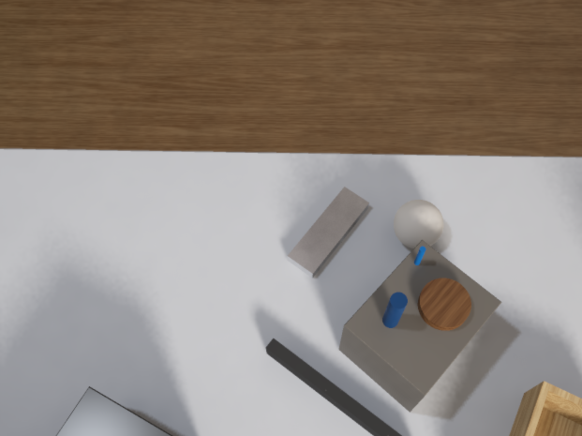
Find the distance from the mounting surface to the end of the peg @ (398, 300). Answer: approximately 4.2 cm
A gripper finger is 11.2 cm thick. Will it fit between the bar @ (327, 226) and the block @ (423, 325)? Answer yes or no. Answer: no
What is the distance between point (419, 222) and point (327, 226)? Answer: approximately 7.6 cm
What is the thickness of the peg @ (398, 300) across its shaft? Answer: approximately 1.1 cm
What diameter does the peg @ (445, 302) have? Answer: approximately 3.5 cm
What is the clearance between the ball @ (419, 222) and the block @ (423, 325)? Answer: approximately 1.5 cm
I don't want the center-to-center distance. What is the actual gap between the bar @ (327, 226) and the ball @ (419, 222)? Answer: approximately 2.6 cm
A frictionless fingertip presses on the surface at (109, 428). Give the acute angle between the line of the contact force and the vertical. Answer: approximately 0°
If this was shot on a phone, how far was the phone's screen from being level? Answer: approximately 26°
